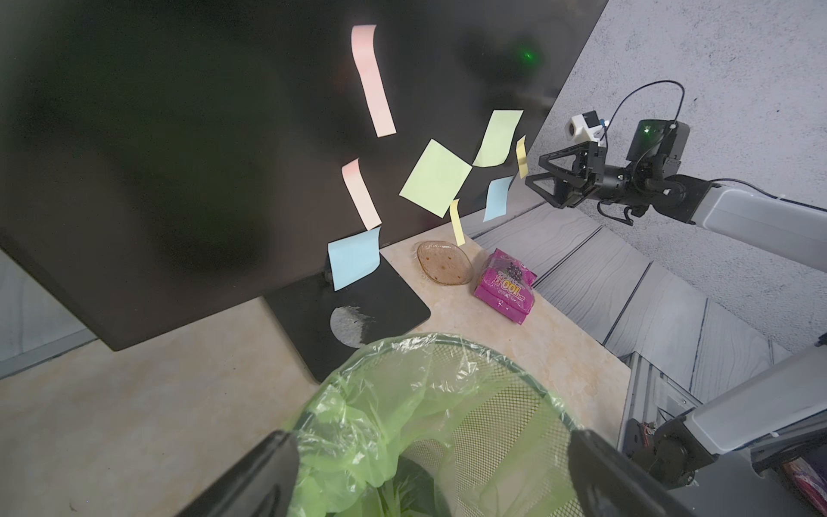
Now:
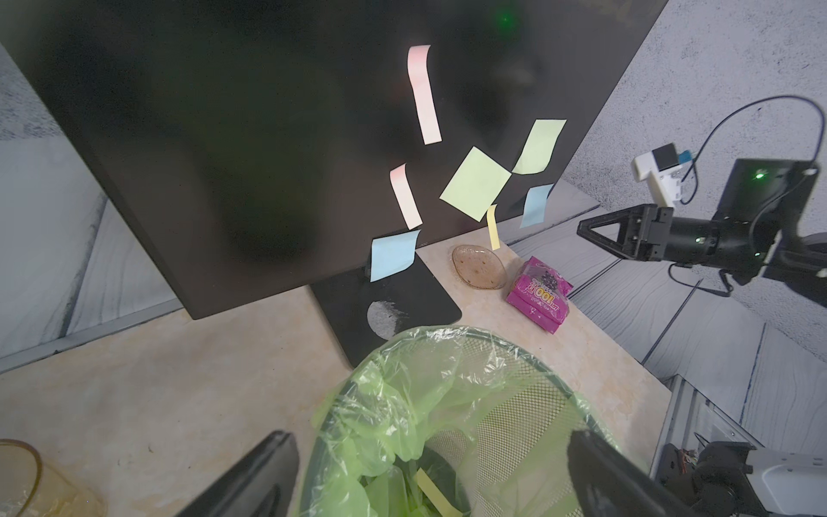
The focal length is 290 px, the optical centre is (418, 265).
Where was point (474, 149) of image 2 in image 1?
[432, 142]
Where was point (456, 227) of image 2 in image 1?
[419, 224]
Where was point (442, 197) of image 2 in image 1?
[402, 193]
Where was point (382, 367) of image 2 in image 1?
[343, 389]
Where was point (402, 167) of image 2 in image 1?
[355, 162]
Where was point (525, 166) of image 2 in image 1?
[485, 158]
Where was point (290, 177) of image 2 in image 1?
[221, 178]
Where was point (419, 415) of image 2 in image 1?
[389, 433]
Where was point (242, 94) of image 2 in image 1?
[141, 77]
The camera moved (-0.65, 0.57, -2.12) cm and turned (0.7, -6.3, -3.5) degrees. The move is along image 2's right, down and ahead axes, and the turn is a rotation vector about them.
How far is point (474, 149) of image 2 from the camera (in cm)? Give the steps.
In image 1: (432, 142)
Lens distortion: small, but non-square pixels can throw off triangulation
Depth by eye ≈ 34.7 cm
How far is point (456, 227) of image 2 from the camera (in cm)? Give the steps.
In image 1: (419, 224)
Lens distortion: small
Without the rotation = (419, 224) rotated by (-0.7, 6.3, 3.5) degrees = (453, 228)
Disparity in x = 453 − 456 = -3 px, too small to triangulate
Depth by eye ≈ 45.1 cm
